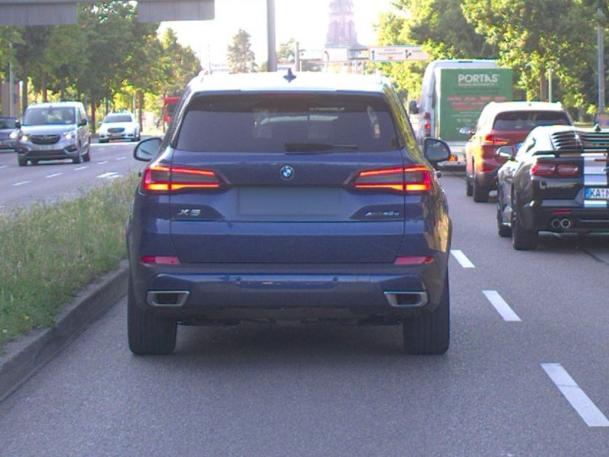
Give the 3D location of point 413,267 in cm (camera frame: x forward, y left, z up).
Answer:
(1384, -61, -21)

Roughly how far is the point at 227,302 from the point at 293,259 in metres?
0.44

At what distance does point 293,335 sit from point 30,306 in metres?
2.30

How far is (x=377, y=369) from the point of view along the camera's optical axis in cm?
1476

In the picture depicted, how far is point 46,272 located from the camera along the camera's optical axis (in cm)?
1870

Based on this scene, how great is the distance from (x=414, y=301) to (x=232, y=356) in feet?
6.51

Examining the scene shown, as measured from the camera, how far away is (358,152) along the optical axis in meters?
14.1

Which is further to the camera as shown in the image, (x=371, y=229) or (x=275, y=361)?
(x=275, y=361)

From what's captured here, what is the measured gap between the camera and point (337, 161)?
14036mm

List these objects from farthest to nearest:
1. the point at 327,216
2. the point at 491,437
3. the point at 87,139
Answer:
the point at 87,139 → the point at 327,216 → the point at 491,437

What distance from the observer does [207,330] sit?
1488cm

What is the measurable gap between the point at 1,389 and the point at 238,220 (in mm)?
2060

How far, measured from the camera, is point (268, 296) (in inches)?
548

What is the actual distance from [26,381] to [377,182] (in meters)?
2.26

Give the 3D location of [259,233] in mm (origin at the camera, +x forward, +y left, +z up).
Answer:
(13955, 251, -27)

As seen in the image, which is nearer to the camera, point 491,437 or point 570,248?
point 491,437

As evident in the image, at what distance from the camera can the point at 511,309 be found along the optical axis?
19.1 meters

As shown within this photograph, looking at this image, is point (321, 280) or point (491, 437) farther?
point (321, 280)

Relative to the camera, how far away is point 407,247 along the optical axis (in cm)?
1402

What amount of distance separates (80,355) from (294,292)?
214 cm

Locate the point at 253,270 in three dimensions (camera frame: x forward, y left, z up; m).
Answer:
(13.98, 0.29, -0.24)

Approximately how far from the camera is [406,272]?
46.1 feet

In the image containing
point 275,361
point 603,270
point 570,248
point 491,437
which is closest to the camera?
point 491,437
